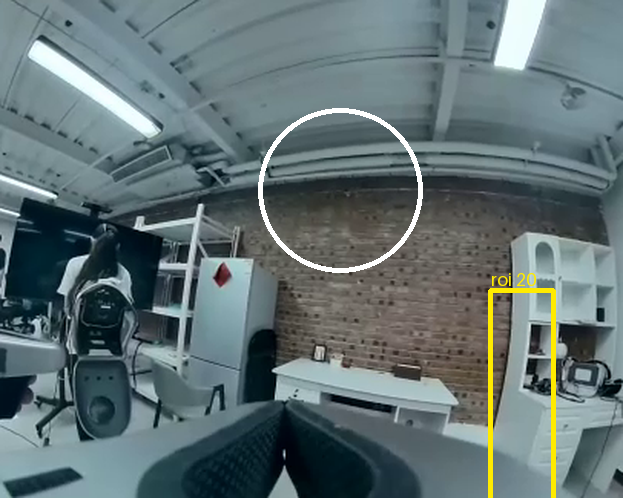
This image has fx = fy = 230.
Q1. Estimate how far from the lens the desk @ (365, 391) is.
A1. About 121 centimetres.

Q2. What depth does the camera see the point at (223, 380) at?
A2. About 144 centimetres.

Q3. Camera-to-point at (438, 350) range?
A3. About 165 centimetres.

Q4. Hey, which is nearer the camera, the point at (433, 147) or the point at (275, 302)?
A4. The point at (433, 147).

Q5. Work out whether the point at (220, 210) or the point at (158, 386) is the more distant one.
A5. The point at (220, 210).

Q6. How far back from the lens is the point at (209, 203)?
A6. About 273 centimetres.

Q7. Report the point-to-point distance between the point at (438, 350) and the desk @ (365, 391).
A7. About 83 centimetres.

